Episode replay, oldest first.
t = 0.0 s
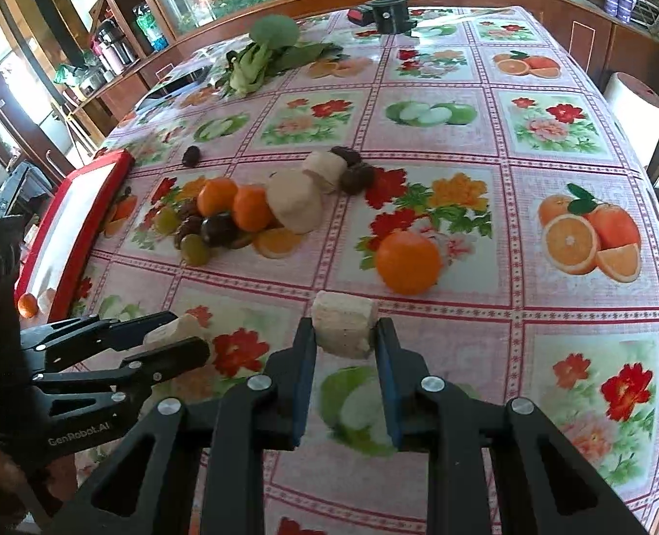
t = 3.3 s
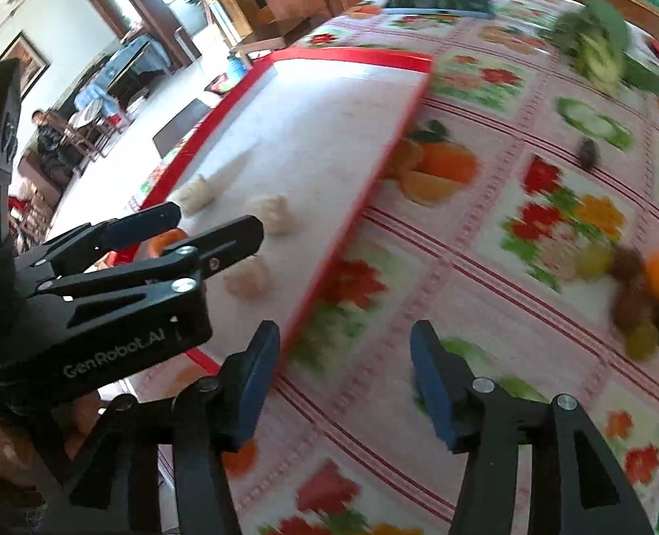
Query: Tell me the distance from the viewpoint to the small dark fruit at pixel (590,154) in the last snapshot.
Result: approx. 141 mm
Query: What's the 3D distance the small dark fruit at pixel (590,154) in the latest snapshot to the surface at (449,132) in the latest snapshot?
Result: approx. 115 mm
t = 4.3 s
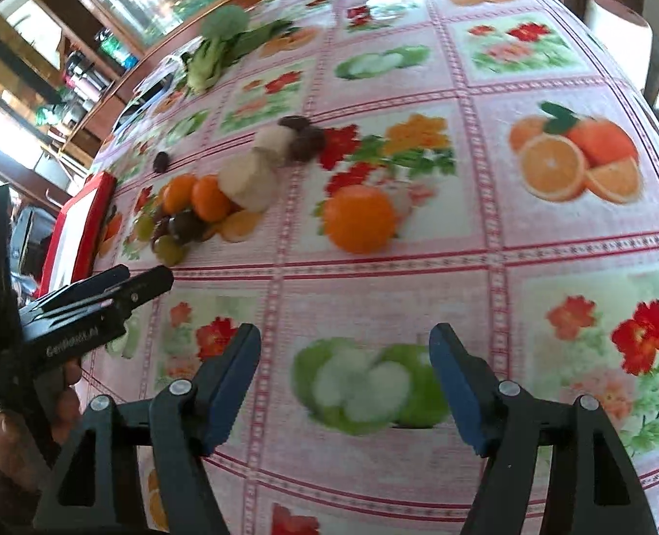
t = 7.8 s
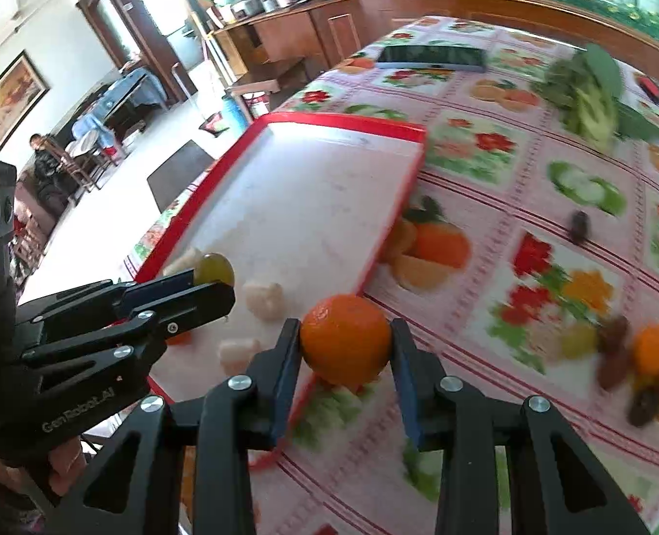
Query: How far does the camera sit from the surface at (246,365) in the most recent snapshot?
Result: approx. 181 mm
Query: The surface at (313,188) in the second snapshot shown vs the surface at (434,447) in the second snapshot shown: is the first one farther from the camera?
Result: yes
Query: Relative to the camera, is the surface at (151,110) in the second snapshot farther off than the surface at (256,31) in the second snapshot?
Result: yes
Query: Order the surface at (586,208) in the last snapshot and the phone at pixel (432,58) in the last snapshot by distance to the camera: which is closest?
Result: the surface at (586,208) in the last snapshot
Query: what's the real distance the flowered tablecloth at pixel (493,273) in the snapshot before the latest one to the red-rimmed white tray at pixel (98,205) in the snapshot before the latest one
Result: approx. 450 mm
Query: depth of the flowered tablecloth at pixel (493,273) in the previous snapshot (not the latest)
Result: approx. 126 mm
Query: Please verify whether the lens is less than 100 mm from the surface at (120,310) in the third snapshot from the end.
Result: yes
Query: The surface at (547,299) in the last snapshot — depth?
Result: approx. 162 mm
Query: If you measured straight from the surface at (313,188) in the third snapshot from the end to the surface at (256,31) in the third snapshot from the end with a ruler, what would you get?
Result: approx. 1600 mm
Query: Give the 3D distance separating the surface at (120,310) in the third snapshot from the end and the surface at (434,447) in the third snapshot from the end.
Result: approx. 154 mm
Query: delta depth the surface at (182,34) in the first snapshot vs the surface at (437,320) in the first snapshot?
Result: approx. 872 mm
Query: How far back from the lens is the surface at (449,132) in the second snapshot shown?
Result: approx. 203 mm
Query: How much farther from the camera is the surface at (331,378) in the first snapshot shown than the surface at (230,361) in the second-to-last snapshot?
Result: 69 mm
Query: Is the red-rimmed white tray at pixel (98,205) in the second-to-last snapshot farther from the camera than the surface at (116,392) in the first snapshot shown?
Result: yes
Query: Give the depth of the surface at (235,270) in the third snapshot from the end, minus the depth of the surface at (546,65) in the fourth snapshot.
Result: -98 mm
